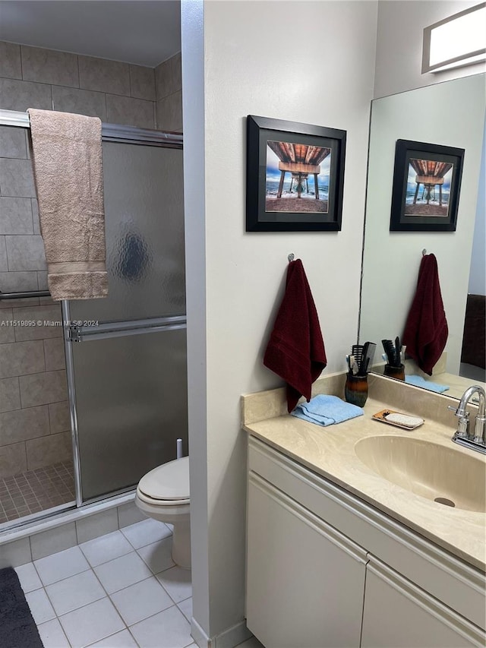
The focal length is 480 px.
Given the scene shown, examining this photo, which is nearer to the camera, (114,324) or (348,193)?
(348,193)

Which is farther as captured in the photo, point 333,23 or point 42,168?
point 42,168

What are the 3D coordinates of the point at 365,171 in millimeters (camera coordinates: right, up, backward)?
(476, 592, -1855)

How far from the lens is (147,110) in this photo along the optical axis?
3064 mm

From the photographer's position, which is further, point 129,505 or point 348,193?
point 129,505

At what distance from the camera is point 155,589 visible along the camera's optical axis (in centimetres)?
211

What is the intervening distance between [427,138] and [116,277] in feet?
4.89

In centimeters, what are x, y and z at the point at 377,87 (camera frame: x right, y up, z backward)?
(51, 89, -179)

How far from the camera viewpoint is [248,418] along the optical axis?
1688mm

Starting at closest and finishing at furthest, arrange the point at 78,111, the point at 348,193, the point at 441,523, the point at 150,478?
the point at 441,523
the point at 348,193
the point at 150,478
the point at 78,111

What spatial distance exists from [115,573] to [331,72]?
228 centimetres

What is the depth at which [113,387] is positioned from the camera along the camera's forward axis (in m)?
2.44

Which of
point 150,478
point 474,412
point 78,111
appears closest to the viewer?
point 474,412

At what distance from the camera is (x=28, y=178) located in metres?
2.78

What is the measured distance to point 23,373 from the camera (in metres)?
2.91

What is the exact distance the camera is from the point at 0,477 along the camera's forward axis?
9.46 ft

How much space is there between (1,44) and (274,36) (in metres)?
1.89

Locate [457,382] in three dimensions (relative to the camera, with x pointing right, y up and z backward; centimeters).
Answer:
(74, -20, -165)

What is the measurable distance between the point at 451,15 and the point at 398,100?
0.29 m

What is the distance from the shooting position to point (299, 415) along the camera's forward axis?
1.74m

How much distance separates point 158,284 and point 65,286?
523 mm

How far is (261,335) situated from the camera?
5.55ft

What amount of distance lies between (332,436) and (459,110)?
3.74 feet
